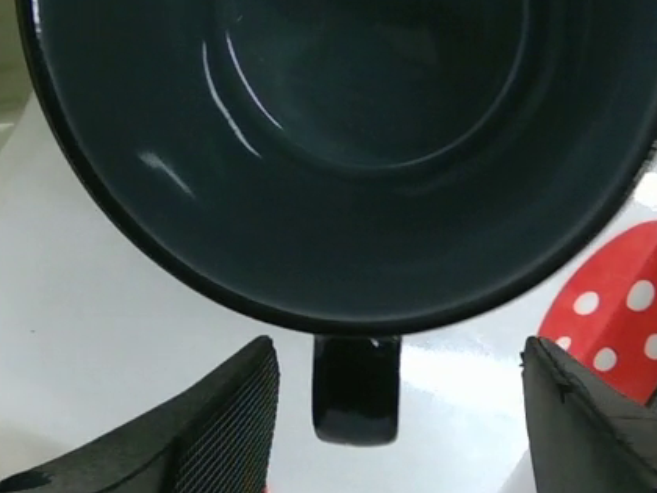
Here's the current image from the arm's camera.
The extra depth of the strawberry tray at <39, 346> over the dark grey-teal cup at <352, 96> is 4 cm.
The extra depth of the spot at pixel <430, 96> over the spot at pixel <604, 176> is 7 cm.
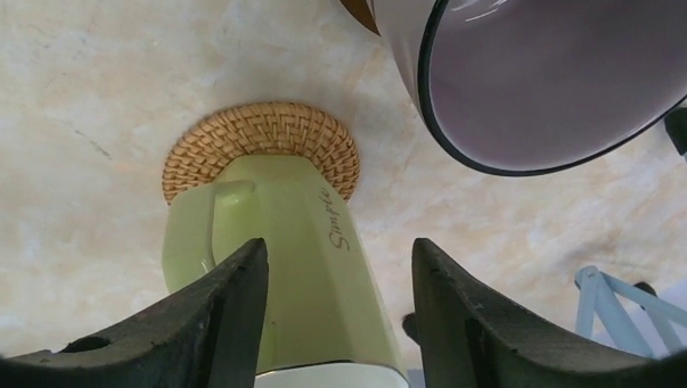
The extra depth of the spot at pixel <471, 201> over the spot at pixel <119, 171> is 8 cm.
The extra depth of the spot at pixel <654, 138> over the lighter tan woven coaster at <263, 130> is 8 cm.
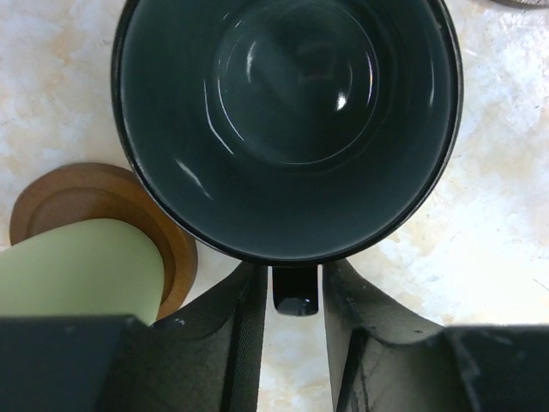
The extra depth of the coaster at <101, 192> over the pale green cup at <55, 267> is 6 cm.
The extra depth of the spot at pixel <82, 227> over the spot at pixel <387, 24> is 9 cm.
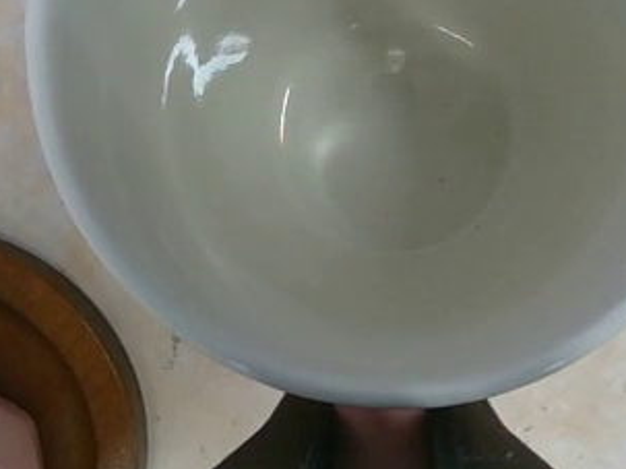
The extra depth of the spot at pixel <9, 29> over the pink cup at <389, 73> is 8 cm.
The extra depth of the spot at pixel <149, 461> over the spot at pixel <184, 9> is 12 cm.
